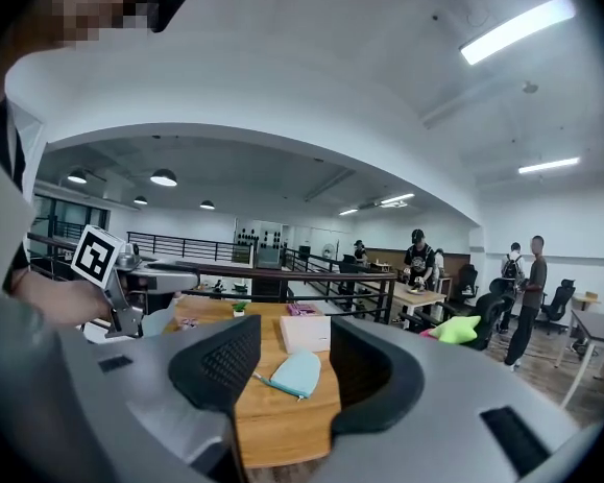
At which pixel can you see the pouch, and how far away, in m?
x=294, y=372, 0.46 m
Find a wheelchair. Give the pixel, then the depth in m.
Not in this picture
